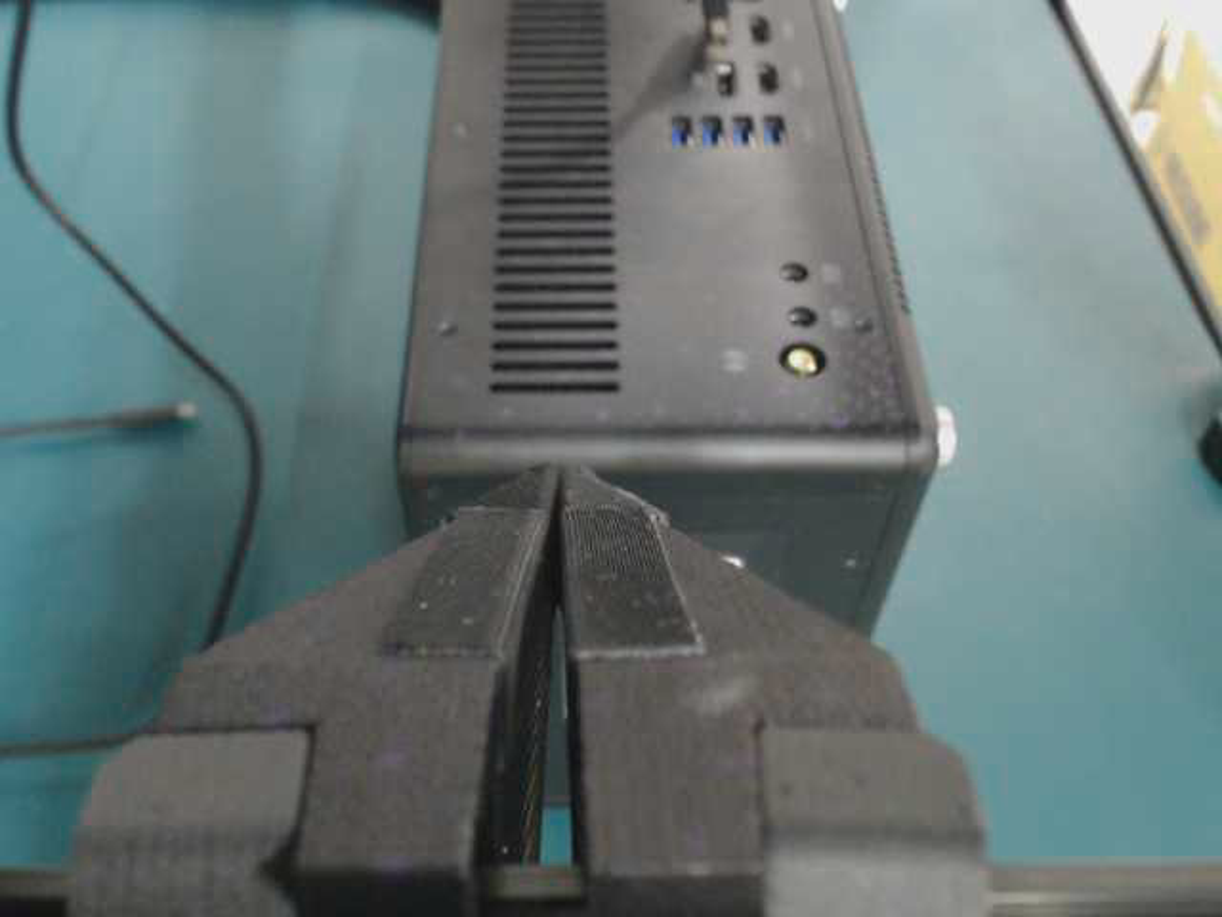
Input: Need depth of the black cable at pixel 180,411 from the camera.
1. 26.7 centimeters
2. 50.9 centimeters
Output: 2
